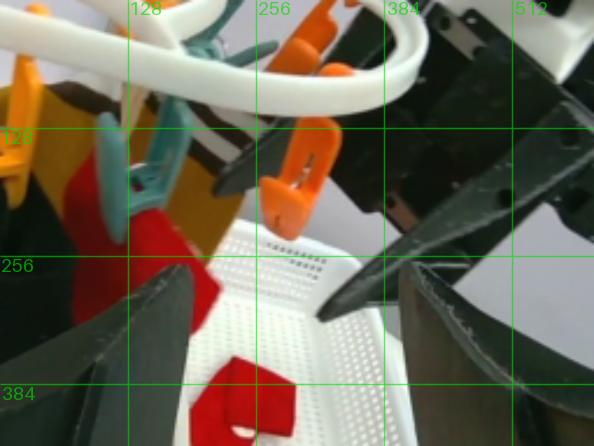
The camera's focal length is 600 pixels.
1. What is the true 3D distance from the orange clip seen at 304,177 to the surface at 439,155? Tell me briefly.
8.4 cm
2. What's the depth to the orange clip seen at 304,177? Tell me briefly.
Estimated at 20.6 cm.
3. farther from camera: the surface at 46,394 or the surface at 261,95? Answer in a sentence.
The surface at 261,95 is deeper.
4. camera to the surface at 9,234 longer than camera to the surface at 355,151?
No.
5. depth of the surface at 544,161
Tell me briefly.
Around 21.8 cm.
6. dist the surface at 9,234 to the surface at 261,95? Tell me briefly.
Roughly 10.3 cm.
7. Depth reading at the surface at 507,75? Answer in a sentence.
I'd say 23.6 cm.
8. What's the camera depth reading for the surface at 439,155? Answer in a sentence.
The surface at 439,155 sits about 26.3 cm away.
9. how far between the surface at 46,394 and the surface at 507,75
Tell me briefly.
Close to 21.5 cm.
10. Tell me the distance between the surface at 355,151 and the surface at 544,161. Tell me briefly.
Around 8.8 cm.
